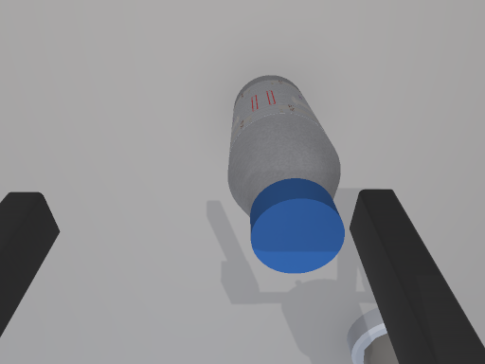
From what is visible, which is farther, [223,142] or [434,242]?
[434,242]

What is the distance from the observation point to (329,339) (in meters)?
0.340

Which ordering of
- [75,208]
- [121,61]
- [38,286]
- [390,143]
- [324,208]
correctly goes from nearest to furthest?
[324,208]
[121,61]
[390,143]
[75,208]
[38,286]

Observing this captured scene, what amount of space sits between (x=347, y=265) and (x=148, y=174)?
182 mm

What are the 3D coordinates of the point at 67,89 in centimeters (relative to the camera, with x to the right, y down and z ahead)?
(-11.5, -6.1, 22.3)

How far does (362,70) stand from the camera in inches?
8.54

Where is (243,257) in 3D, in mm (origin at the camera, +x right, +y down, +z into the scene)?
(0, 64, 291)

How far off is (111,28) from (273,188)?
16.1 cm

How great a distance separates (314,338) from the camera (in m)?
0.340

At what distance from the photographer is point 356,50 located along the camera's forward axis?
8.32 inches

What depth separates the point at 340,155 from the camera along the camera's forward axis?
0.245 m

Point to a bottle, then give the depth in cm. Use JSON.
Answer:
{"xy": [285, 176], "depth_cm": 11.7}

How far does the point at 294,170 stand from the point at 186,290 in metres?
0.227

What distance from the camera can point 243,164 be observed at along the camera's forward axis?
0.133 m

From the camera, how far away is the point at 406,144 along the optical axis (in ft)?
0.790

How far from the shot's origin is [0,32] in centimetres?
20.7

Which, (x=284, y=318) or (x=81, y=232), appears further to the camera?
(x=284, y=318)

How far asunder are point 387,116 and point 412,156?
0.039 metres
